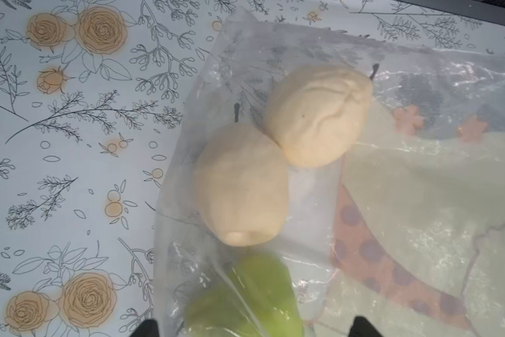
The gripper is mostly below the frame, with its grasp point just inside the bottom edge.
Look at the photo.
What about the bagged pears at pixel (242, 189), within 7 in of the jaw tips?
A. Yes
B. No
Answer:
A. Yes
